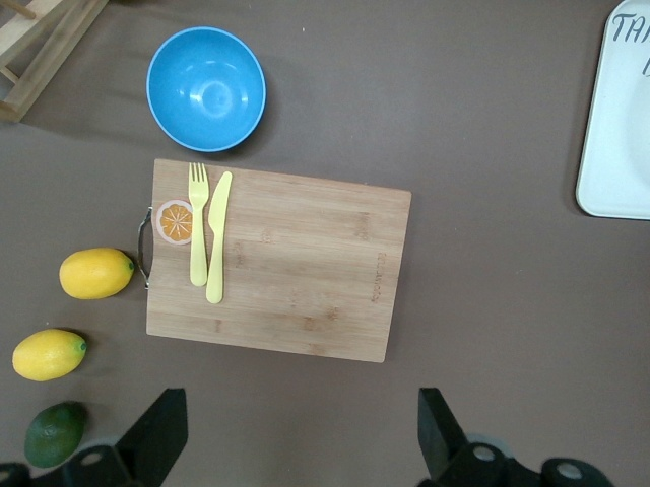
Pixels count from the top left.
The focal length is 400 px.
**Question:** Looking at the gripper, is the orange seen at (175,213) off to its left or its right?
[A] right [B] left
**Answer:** [B]

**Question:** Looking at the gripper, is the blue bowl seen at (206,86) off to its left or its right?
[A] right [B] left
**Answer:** [B]

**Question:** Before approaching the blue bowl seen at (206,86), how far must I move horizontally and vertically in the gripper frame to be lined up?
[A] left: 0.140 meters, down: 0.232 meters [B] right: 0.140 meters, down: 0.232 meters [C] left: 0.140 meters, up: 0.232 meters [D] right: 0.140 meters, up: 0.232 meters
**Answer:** [C]

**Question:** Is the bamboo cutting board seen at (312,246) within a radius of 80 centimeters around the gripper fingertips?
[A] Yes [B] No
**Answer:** [A]

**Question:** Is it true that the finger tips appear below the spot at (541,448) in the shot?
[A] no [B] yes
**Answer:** [A]

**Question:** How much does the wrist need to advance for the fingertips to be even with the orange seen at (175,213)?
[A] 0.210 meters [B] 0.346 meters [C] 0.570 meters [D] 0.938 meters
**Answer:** [B]

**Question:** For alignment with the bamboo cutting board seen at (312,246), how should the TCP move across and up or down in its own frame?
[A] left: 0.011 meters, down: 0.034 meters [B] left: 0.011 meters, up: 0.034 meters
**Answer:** [B]

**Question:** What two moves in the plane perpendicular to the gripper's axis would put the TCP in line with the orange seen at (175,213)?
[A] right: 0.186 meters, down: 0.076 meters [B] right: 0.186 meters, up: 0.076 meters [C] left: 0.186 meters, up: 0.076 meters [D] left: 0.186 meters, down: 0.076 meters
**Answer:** [C]

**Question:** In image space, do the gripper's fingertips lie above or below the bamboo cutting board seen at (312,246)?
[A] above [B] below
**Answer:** [B]

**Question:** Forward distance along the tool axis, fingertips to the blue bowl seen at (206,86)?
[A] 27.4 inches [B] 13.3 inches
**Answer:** [B]

